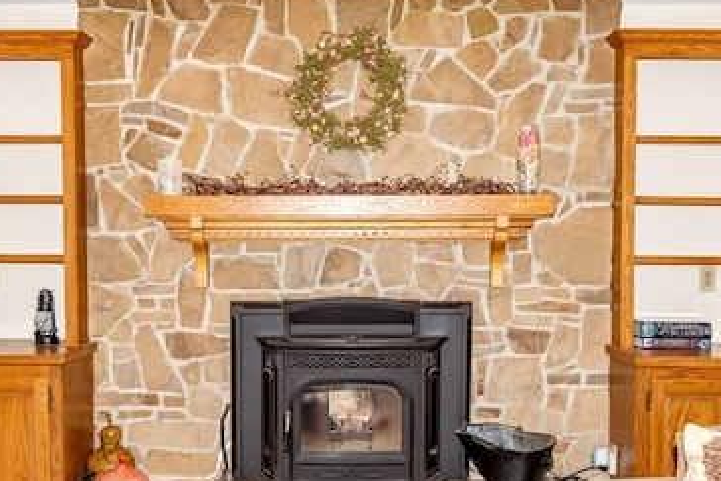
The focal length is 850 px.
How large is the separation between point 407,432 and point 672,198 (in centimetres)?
158

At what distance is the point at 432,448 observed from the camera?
12.5ft

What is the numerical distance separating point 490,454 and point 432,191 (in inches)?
45.4

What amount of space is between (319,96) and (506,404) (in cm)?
171

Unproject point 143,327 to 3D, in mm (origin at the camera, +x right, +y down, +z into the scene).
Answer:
(-1045, 421, 4043)

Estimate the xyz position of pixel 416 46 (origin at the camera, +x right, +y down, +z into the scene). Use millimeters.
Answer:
(265, -915, 4065)

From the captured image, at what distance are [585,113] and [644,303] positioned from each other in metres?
0.96

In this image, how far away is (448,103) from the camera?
13.4 feet

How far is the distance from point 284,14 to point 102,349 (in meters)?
1.82

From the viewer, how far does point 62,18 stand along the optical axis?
4.11 metres

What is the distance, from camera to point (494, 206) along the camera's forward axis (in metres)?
3.66

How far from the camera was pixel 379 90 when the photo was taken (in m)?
3.97

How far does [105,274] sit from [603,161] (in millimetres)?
2427

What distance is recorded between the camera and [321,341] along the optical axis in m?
3.74

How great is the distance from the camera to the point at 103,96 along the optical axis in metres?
4.05

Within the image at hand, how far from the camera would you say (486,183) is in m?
3.72

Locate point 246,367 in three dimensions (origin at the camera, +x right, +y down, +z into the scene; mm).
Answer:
(-533, 593, 3925)

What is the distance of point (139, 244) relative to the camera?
159 inches
